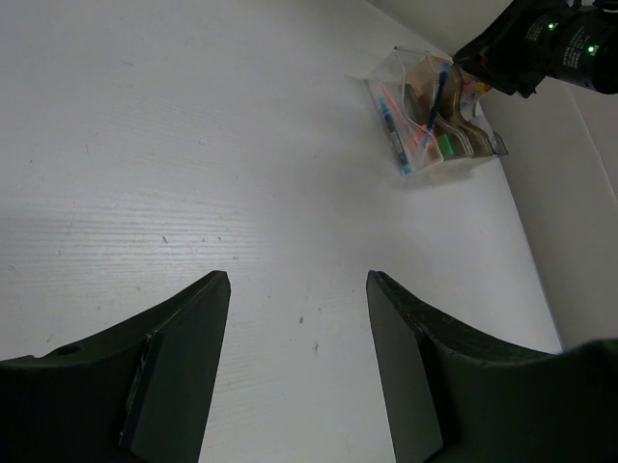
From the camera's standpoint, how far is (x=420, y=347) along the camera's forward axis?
7.6cm

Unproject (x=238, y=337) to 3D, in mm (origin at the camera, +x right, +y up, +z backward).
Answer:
(-56, -76, -286)

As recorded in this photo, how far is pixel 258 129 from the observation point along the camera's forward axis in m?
0.369

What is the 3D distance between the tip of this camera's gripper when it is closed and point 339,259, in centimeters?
23.6

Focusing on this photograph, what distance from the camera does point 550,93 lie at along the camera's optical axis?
2.454 ft

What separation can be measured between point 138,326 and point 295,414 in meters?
0.241

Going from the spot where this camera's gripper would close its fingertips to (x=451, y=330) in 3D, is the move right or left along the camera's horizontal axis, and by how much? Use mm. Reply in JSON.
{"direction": "right", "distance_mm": 37}

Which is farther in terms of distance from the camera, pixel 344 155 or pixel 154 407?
pixel 344 155

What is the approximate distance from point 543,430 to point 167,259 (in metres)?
0.262

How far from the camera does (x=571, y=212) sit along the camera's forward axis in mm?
715

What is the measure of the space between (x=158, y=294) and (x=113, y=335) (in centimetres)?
18.7

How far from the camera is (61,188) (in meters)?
0.241

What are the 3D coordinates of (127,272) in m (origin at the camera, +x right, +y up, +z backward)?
(-0.122, -0.024, -0.250)

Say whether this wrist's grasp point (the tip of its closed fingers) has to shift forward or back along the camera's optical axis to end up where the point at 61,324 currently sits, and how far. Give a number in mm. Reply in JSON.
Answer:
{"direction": "forward", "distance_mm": 68}

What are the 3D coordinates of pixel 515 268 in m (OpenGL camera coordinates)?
(0.358, -0.056, -0.660)

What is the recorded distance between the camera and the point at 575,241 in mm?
710

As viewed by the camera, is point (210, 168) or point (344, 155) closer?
point (210, 168)

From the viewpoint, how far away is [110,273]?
0.243m

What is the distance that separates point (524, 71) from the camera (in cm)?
38.2

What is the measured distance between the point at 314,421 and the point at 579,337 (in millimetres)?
636

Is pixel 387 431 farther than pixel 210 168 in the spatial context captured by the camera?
Yes

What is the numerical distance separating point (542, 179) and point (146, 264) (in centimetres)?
77.5

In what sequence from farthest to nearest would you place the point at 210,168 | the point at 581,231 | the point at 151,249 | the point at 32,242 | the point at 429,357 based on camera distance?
the point at 581,231 → the point at 210,168 → the point at 151,249 → the point at 32,242 → the point at 429,357

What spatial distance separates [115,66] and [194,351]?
27.8 cm

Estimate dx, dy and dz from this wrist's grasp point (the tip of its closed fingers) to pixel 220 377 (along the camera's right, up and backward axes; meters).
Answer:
(-0.059, -0.084, -0.118)

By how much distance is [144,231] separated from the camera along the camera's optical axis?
26.6 cm

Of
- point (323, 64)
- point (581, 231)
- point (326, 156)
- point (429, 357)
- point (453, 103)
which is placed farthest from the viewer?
point (581, 231)
